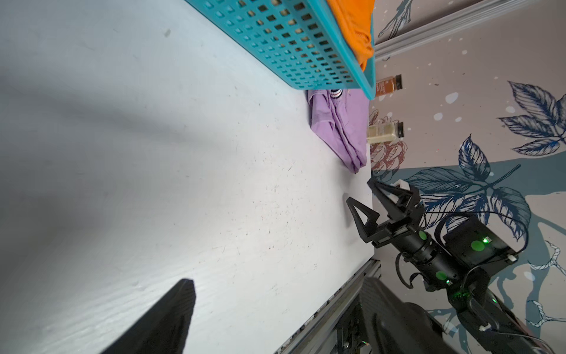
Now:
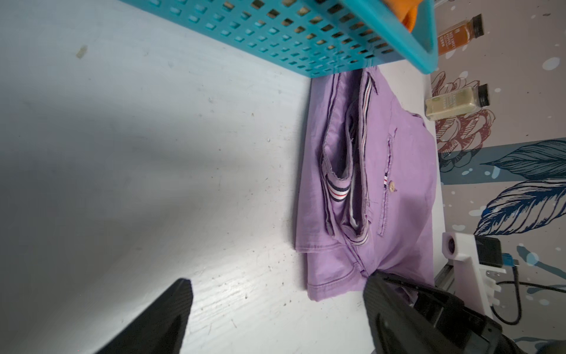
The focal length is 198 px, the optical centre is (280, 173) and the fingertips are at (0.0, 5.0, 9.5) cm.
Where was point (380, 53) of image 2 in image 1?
[345, 81]
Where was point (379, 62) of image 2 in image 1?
[344, 87]
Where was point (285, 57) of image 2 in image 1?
[286, 70]
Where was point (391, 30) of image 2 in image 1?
[354, 67]
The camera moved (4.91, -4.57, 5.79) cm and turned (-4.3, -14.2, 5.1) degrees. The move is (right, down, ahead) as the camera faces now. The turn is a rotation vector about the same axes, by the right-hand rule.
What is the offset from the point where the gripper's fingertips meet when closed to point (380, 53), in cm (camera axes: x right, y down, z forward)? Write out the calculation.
Match in image 1: (345, 81)
Lens distortion: small
Without the rotation = (345, 81) rotated by (4.3, 14.2, -5.1) degrees = (399, 41)
Shift in x = 399 − 380 = 19 px
Pixels from centre = 399 − 280 = 119 px
Depth = (focal length × move right − pixels from centre × move ahead) ÷ shift = (198 × 4.91 − 119 × 5.79) ÷ 19 = (972.18 − 689.01) ÷ 19 = 283.17 ÷ 19 = 14.9 cm
Right of the camera ≈ 7.5 cm
Down from the camera ≈ -8.5 cm
Offset = (right, down, depth) − fingertips = (7.5, -8.5, 14.9) − (0.0, 5.0, 9.5) = (7.5, -13.5, 5.4) cm
Between the fingers? no
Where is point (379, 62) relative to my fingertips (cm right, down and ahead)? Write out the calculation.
Match in image 1: (344, 87)
Lens distortion: small
Without the rotation = (344, 87) rotated by (4.3, 14.2, -5.1) degrees = (398, 48)
Shift in x = 398 − 379 = 19 px
Pixels from centre = 398 − 280 = 118 px
Depth = (focal length × move right − pixels from centre × move ahead) ÷ shift = (198 × 4.91 − 118 × 5.79) ÷ 19 = (972.18 − 683.22) ÷ 19 = 288.96 ÷ 19 = 15.2 cm
Right of the camera ≈ 7.6 cm
Down from the camera ≈ -8.0 cm
Offset = (right, down, depth) − fingertips = (7.6, -8.0, 15.2) − (0.0, 5.0, 9.5) = (7.6, -13.0, 5.7) cm
Between the fingers? no
